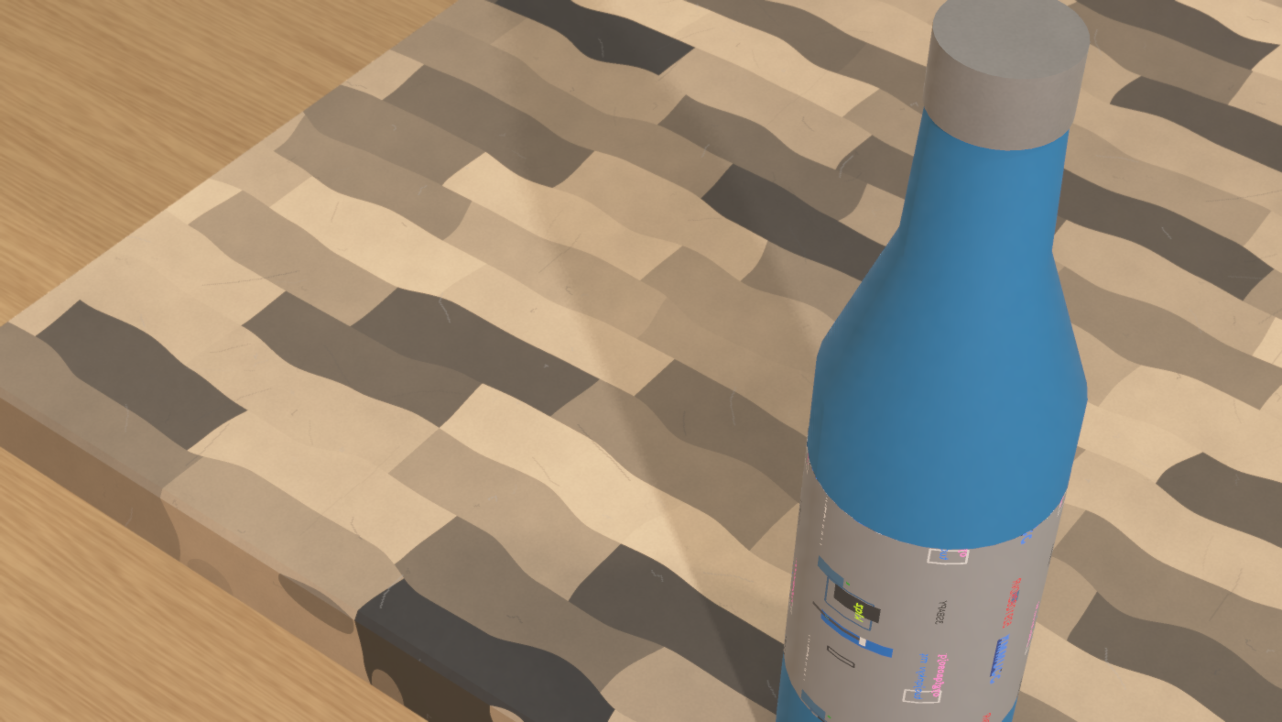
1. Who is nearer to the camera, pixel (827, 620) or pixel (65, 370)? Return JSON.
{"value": "pixel (827, 620)"}
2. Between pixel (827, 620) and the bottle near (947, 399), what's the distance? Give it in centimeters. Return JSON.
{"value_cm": 8.0}
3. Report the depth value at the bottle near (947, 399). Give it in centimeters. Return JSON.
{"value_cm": 45.7}
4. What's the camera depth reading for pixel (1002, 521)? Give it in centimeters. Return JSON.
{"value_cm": 47.6}
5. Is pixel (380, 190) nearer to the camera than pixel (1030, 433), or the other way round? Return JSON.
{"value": "pixel (1030, 433)"}
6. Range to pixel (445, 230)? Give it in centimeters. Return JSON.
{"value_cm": 72.7}
